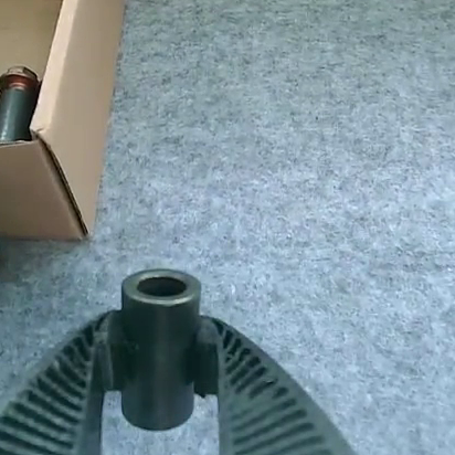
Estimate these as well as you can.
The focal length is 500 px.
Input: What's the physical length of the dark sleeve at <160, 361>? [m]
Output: ~0.040m
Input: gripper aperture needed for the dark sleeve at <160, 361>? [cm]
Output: ~2.1cm
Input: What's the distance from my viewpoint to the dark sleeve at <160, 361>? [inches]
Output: ~4.8in
